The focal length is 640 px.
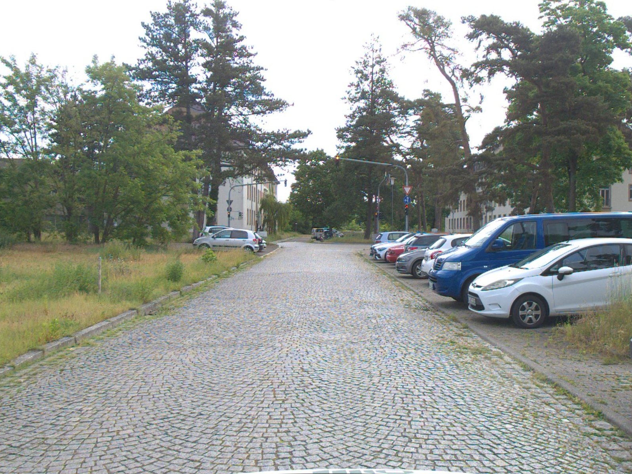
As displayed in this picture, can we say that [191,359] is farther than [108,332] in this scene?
No

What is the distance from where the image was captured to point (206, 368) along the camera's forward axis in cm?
715

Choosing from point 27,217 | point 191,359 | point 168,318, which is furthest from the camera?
point 27,217

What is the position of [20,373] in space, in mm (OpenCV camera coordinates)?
(-3337, 1471, 7291)

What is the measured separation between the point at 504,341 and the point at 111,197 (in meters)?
29.4

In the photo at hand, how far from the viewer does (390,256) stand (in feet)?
90.3

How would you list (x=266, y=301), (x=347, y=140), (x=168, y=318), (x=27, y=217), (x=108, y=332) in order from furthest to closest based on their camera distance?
1. (x=347, y=140)
2. (x=27, y=217)
3. (x=266, y=301)
4. (x=168, y=318)
5. (x=108, y=332)

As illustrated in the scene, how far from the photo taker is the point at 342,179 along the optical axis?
7915cm

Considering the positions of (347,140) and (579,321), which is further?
(347,140)

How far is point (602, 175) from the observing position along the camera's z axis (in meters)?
45.6

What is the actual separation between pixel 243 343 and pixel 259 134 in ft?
173

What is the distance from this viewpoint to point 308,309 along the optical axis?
41.5ft

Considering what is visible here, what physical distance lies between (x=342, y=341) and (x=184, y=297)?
7526mm

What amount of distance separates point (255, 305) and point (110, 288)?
3079 mm

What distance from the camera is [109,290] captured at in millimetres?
13324

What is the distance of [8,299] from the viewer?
12.1 m

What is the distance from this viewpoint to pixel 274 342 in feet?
29.0

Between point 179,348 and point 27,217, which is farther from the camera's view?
point 27,217

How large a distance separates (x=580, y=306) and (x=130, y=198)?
2640cm

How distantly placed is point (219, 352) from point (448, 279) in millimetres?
6603

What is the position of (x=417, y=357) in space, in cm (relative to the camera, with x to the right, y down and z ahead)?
(127, 144, 800)

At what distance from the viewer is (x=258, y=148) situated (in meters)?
58.5

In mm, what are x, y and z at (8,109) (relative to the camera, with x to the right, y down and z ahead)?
(-16258, -6425, 34103)
